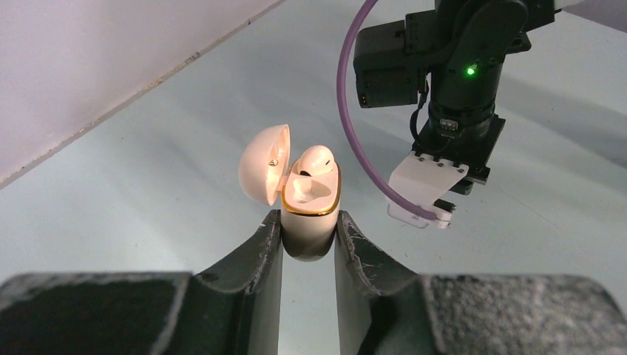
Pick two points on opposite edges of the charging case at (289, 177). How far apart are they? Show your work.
Actual span ≈ 5.0 cm
Edge pixels: (258, 133), (332, 236)
Apparent span = √((332 - 258)² + (236 - 133)²) = 127 px
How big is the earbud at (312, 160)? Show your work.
Actual span ≈ 1.6 cm
Edge pixels: (299, 160), (333, 160)
Apparent span = 333 - 299 = 34 px
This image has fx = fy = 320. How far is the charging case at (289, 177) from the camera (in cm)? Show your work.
Distance = focal length × actual span / apparent span = 320 × 5.0 / 127 = 12.6 cm
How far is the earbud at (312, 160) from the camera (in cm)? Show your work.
Distance = focal length × actual span / apparent span = 320 × 1.6 / 34 = 15.1 cm
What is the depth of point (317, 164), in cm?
13.9
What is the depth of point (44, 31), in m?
0.414
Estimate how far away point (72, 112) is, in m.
0.493
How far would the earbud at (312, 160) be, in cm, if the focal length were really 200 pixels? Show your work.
Distance = focal length × actual span / apparent span = 200 × 1.6 / 34 = 9.4 cm
